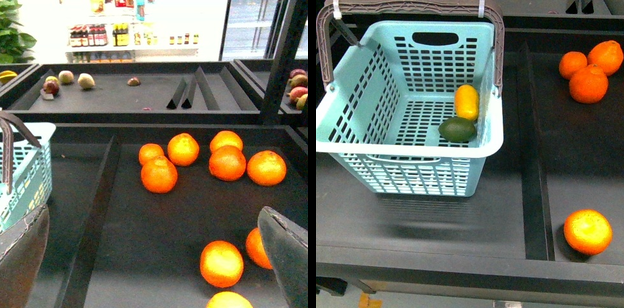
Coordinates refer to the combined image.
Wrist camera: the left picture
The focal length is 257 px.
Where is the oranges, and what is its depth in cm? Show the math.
Location: (184, 149)
Opposite edges: (171, 139), (194, 161)
Apparent size = sqrt((194 - 171)**2 + (161 - 139)**2) = 32 px
True size ~ 10.1 cm
Distance from the camera = focal length * true size / apparent size = 257 * 10.1 / 32 = 81.1 cm
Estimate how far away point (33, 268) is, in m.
0.087
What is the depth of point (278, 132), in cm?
83.5
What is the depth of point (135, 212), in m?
0.654
